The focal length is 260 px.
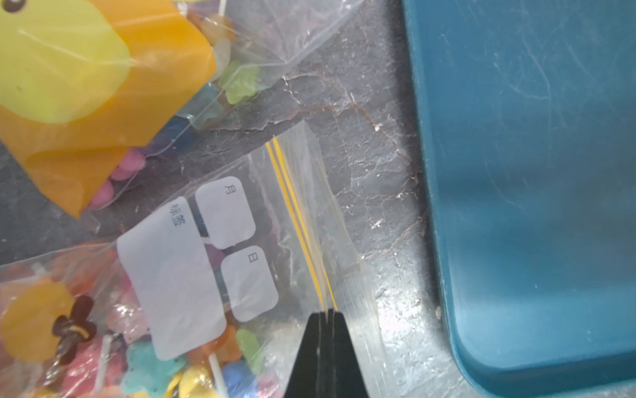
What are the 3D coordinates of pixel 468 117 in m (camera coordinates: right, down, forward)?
(0.079, -0.040, 0.130)

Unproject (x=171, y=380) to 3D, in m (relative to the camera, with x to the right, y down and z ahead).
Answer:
(-0.060, 0.069, 0.111)

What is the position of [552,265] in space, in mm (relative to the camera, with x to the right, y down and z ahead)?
(124, 33, 134)

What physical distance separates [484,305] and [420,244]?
0.045 m

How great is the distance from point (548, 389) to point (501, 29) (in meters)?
0.173

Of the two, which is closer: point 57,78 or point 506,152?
point 57,78

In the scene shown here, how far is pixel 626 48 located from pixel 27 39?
27.1cm

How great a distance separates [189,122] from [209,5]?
0.045 meters

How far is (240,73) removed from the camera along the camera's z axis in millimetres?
109

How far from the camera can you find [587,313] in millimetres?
136

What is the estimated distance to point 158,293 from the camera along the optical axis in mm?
109

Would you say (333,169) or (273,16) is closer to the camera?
(273,16)

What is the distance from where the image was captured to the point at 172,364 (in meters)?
0.111

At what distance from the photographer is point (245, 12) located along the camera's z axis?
9.4 centimetres

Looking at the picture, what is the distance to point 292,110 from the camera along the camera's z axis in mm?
131

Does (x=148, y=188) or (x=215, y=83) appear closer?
(x=215, y=83)

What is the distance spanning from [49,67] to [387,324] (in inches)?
6.83

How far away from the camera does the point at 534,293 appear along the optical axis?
0.135 metres

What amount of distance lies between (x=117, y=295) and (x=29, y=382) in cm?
3.6

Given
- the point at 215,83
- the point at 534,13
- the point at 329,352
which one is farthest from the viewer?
the point at 534,13

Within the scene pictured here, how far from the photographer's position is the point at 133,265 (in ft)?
0.353

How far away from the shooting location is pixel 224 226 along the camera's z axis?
11.7cm

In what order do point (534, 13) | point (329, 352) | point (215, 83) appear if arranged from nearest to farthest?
point (329, 352) < point (215, 83) < point (534, 13)
